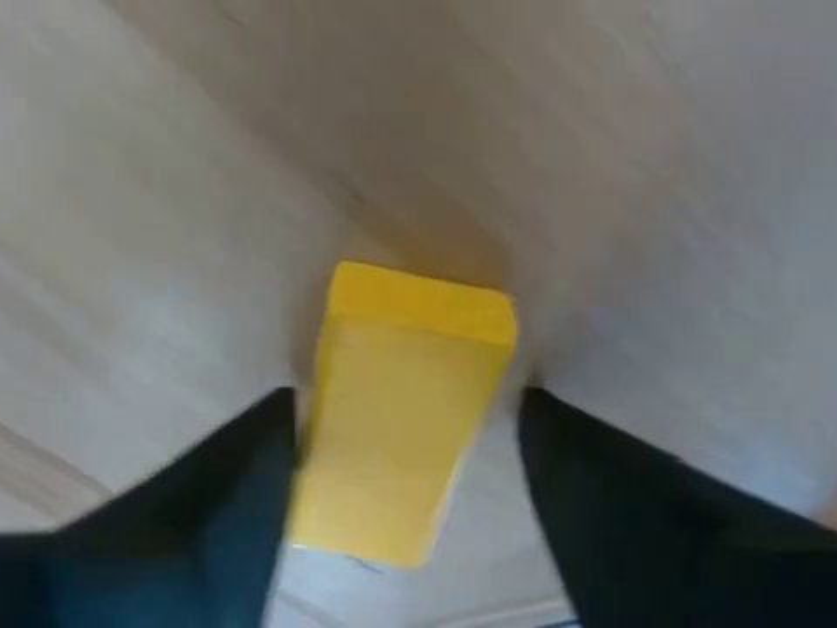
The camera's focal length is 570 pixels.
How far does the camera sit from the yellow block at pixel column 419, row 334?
Approximately 0.080 meters
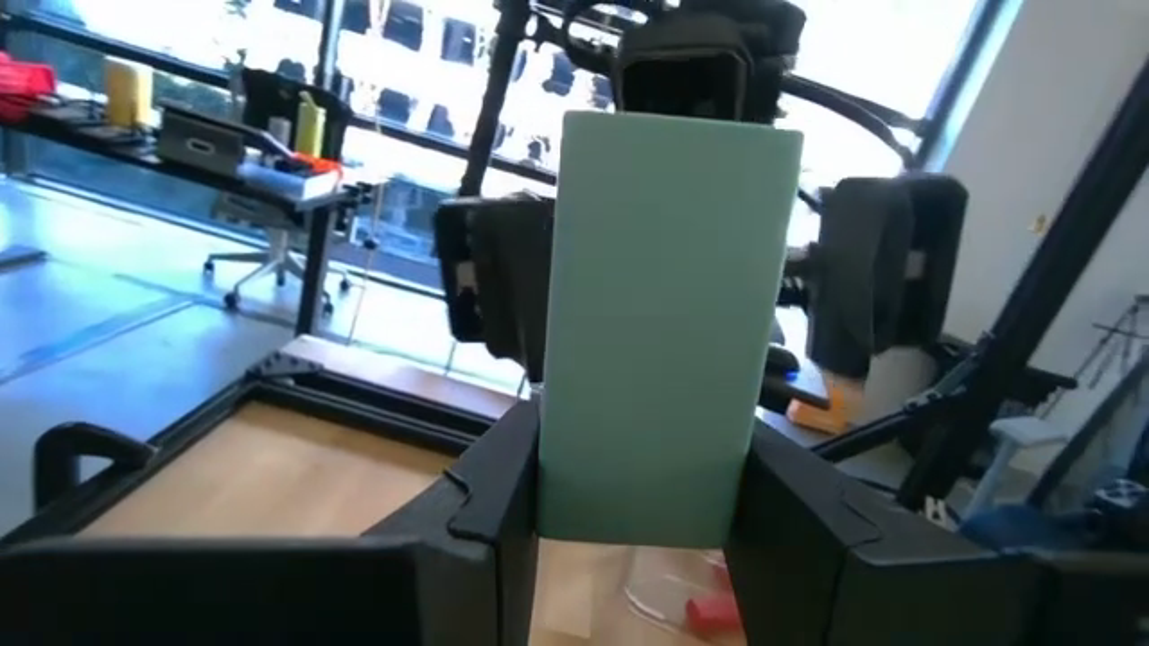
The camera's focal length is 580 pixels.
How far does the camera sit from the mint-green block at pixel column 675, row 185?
Approximately 0.074 meters
